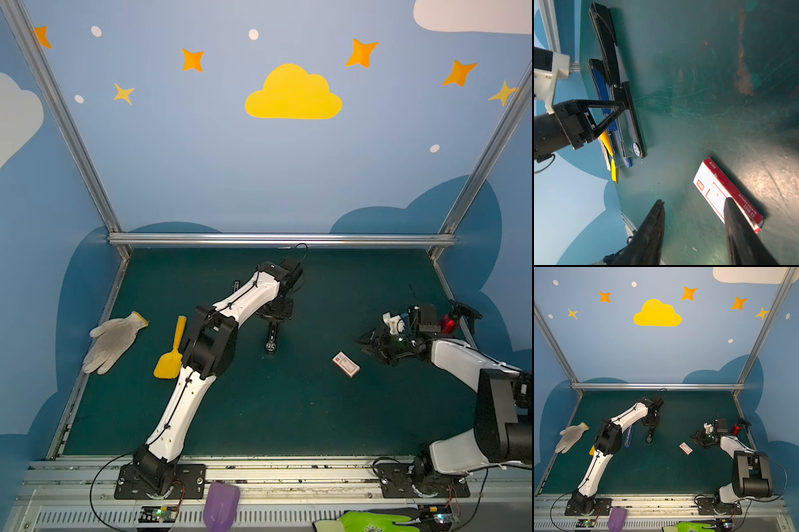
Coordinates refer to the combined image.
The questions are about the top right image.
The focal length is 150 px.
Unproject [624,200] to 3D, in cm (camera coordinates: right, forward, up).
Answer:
(-16.9, 68.5, -26.4)

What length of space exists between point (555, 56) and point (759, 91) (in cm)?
28.7

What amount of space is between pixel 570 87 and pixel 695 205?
83.6 cm

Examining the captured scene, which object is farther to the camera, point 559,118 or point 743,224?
point 559,118

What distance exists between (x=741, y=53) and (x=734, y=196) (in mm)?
114

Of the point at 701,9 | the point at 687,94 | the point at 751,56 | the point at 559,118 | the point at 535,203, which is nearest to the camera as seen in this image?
the point at 751,56

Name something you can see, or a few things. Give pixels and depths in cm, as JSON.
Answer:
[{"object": "blue stapler", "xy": [601, 91], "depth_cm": 41.7}]

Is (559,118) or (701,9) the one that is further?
(559,118)

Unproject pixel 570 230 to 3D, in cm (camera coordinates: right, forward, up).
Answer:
(-40.7, 76.5, -39.9)

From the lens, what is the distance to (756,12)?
8.2 cm

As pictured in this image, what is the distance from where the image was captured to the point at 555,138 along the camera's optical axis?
0.253 metres

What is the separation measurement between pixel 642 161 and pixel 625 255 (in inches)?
11.20

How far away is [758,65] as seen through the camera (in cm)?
9.0

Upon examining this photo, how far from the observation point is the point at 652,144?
27.8 centimetres

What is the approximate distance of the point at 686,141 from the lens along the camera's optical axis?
7.33 inches

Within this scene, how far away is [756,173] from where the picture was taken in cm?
11.3

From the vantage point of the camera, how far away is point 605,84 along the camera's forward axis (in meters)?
0.424

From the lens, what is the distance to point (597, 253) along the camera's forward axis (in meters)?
0.799
